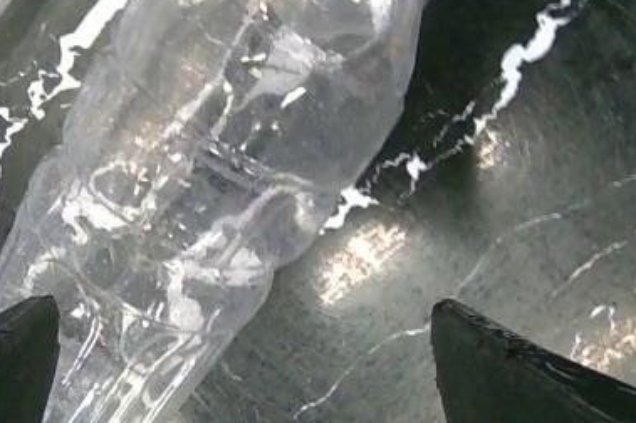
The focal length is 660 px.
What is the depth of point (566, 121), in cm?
17.2
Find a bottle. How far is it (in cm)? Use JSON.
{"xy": [242, 94], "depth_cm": 16.2}
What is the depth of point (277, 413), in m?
0.22
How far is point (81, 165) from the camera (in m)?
0.18
